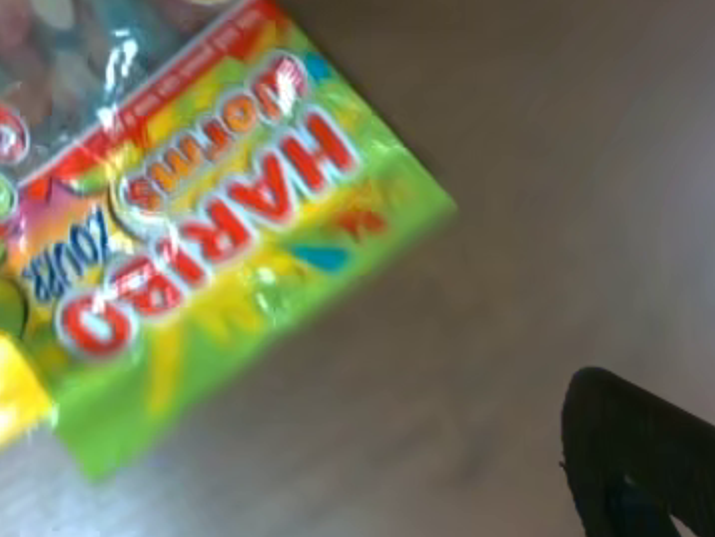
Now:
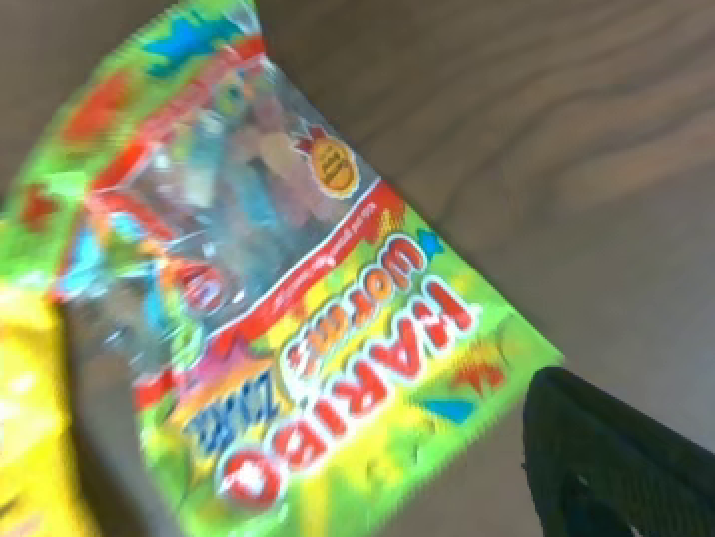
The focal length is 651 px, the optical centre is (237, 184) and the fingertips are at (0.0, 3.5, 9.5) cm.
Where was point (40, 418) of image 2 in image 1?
out of view
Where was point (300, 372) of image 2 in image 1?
[142, 207]
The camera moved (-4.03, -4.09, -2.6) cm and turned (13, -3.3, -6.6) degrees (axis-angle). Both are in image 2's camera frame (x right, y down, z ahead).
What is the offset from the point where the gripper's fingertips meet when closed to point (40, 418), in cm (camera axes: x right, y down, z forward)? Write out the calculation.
Match in image 1: out of view, so can't triangulate
Estimated depth ≈ 21.4 cm
Right of the camera = (x - centre x) × depth / focal length = (40 - 237) × 21.4 / 651 = -6.5 cm
Down from the camera = (y - centre y) × depth / focal length = (418 - 184) × 21.4 / 651 = 7.7 cm
From the fingertips = (right, down, depth) - fingertips = (-6.5, 7.7, 21.4) - (0.0, 3.5, 9.5) = (-6.5, 4.2, 11.9) cm
If I closed now, would that point be between the fingertips? no
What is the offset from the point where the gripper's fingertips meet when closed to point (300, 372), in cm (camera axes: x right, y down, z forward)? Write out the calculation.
Match in image 1: (142, 207)
Lens distortion: small
With the camera's turn undone = (142, 207) rotated by (-13, 3.3, 6.6) degrees = (167, 348)
Disparity in x = 167 - 300 = -133 px
Pixels from centre = 167 - 237 = -70 px
Depth = (focal length × move right - pixels from centre × move ahead) / disparity = (651 × (-4.03) - (-70) × (-2.6)) / (-133) = (-2623.53 - 182) / (-133) = -2805.53 / (-133) = 21.1 cm
Right of the camera = (x - centre x) × depth / focal length = (300 - 237) × 21.1 / 651 = 2.0 cm
Down from the camera = (y - centre y) × depth / focal length = (372 - 184) × 21.1 / 651 = 6.1 cm
From the fingertips = (right, down, depth) - fingertips = (2.0, 6.1, 21.1) - (0.0, 3.5, 9.5) = (2.0, 2.6, 11.6) cm
If I closed now, would that point be between the fingertips? no
